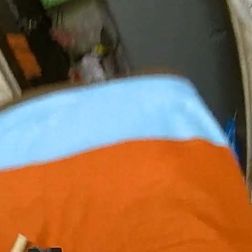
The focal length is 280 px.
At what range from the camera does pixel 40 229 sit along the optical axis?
20.6 centimetres

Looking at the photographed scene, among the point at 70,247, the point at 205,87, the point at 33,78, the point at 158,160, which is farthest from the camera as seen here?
the point at 33,78

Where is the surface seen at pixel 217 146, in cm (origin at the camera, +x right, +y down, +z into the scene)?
(9.5, 1.7, 28.0)

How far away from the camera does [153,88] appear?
0.381 m

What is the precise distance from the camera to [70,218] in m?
0.213

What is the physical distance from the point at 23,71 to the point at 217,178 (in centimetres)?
77.5

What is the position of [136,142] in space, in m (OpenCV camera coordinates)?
(0.011, 0.016, 0.284)

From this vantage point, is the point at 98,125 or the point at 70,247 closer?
the point at 70,247

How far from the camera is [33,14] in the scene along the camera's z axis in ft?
4.693

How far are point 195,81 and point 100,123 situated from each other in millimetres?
911

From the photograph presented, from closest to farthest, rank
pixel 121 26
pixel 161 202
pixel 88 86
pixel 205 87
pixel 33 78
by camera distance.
1. pixel 161 202
2. pixel 88 86
3. pixel 121 26
4. pixel 205 87
5. pixel 33 78

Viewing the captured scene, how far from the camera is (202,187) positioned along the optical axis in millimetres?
222

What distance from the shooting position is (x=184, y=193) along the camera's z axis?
0.215 m

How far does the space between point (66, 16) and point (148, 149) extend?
1.837 meters

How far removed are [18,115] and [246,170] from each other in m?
0.891

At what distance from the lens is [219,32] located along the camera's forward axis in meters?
1.070

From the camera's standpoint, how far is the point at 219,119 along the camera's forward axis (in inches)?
49.09

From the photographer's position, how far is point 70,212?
21.7 centimetres

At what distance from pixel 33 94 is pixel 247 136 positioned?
75.9 centimetres

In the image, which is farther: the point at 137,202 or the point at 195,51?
the point at 195,51

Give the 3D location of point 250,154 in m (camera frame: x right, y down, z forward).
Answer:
(0.452, 0.074, 0.937)

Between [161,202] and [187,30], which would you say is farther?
[187,30]

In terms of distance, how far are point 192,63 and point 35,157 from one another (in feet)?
3.112
